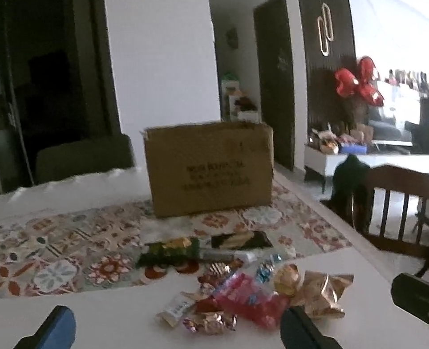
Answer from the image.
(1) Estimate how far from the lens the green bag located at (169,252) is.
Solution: About 36.1 cm.
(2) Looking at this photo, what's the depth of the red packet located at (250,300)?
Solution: About 26.3 cm.
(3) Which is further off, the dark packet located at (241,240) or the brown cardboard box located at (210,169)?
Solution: The brown cardboard box.
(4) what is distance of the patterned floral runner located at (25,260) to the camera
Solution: About 37.3 cm.
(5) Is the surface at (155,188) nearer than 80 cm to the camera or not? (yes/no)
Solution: Yes.
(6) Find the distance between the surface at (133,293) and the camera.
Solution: About 30.6 cm.
